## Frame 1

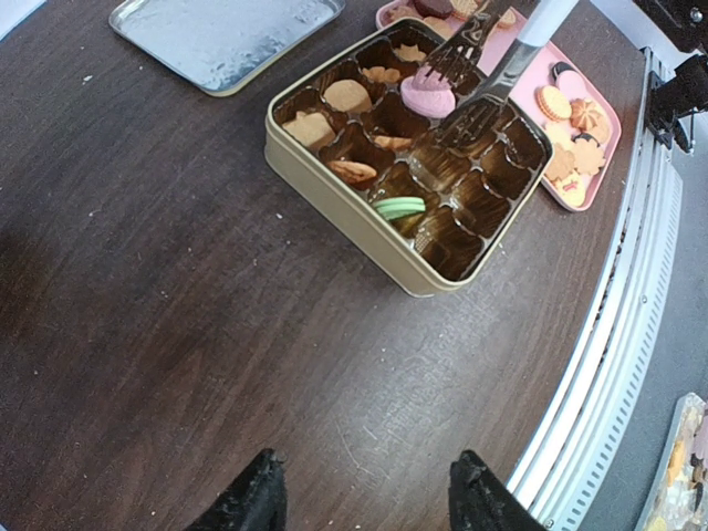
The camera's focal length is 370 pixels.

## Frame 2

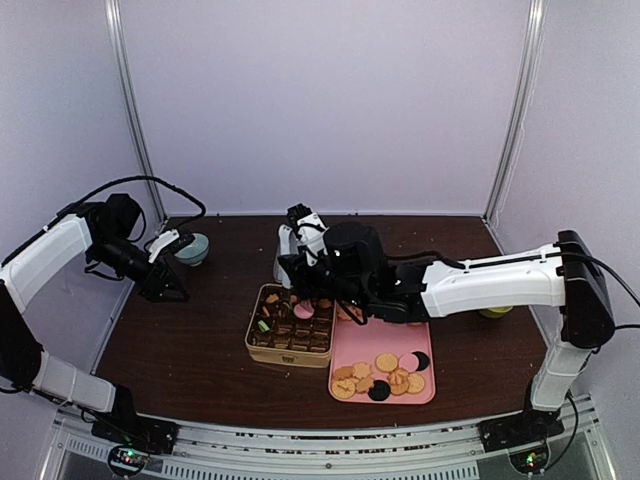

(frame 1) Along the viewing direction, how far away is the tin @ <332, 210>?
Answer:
From the lens, the tin @ <332, 210> is about 26.0 centimetres away.
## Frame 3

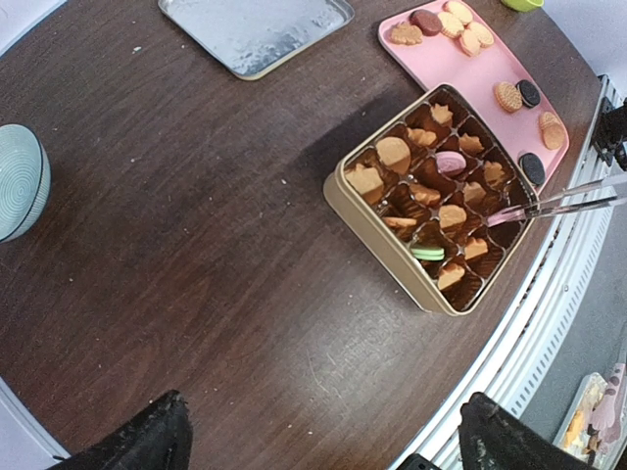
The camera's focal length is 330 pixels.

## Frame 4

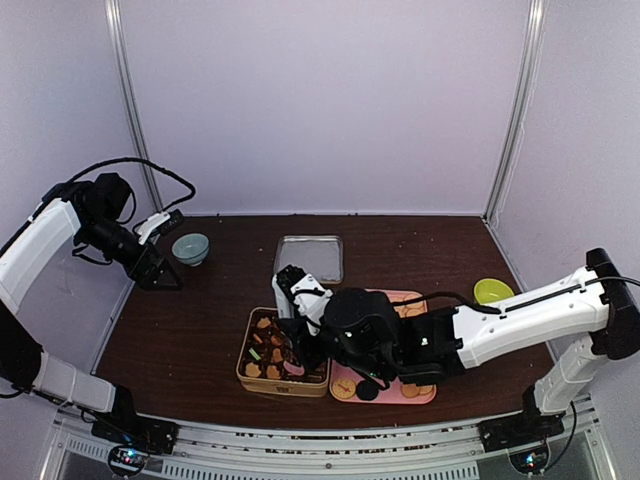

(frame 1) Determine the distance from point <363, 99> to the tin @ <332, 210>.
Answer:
A string stretched from point <363, 99> to the tin @ <332, 210> would measure 9.2 centimetres.
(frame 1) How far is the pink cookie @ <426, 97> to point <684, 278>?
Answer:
A string stretched from the pink cookie @ <426, 97> to point <684, 278> would measure 46.0 centimetres.
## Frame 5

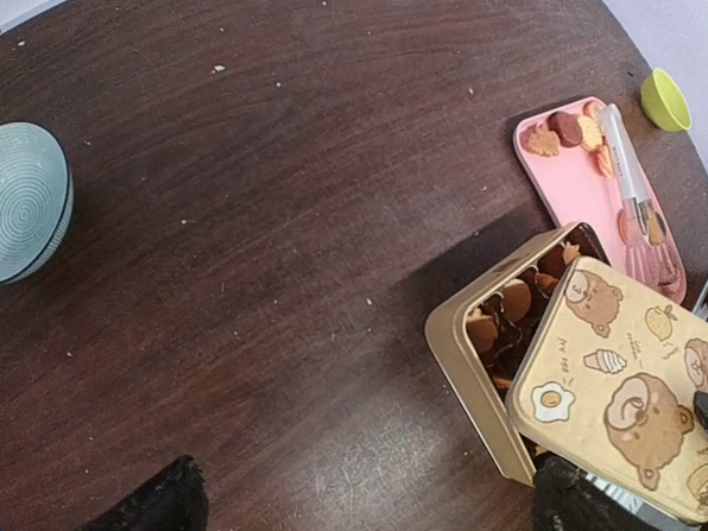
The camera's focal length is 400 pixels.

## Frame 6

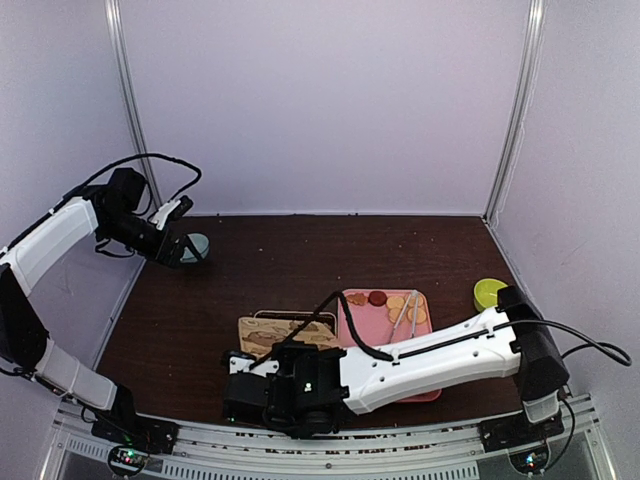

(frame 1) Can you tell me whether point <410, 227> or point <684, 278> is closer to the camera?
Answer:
Between point <684, 278> and point <410, 227>, the nearer to the camera turns out to be point <410, 227>.
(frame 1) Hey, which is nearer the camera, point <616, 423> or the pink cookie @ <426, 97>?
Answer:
Between point <616, 423> and the pink cookie @ <426, 97>, the one closer to the camera is the pink cookie @ <426, 97>.
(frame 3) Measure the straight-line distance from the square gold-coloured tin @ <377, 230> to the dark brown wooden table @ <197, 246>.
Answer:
The segment joining the square gold-coloured tin @ <377, 230> and the dark brown wooden table @ <197, 246> has a length of 16.1 centimetres.
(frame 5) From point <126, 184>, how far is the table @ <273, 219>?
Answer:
Measured in 3D, the distance from point <126, 184> to the table @ <273, 219> is 12.0 centimetres.
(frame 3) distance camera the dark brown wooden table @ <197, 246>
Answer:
Relative to the camera, the dark brown wooden table @ <197, 246> sits at a depth of 28.6 centimetres.
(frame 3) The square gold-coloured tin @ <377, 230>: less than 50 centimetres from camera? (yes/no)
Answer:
yes
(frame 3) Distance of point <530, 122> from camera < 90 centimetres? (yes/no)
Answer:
yes
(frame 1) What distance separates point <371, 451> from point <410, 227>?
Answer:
Point <371, 451> and point <410, 227> sit about 16.7 centimetres from each other.
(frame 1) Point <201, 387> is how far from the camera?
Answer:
The distance from the camera to point <201, 387> comes out to 23.6 centimetres.
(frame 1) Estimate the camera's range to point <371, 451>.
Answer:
Relative to the camera, point <371, 451> sits at a depth of 25.8 centimetres.
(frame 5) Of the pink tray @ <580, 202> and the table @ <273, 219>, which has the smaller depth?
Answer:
The nearer to the camera, of the pink tray @ <580, 202> and the table @ <273, 219>, is the table.
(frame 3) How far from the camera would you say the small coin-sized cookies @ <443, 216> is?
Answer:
Judging by eye, the small coin-sized cookies @ <443, 216> are 29.7 centimetres from the camera.
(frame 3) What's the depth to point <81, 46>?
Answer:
Point <81, 46> sits 27.2 centimetres from the camera.
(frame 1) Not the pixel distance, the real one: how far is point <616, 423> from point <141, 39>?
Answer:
The segment joining point <616, 423> and point <141, 39> has a length of 62.5 centimetres.
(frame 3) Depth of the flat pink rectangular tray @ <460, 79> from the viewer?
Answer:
From the lens, the flat pink rectangular tray @ <460, 79> is about 38.2 centimetres away.
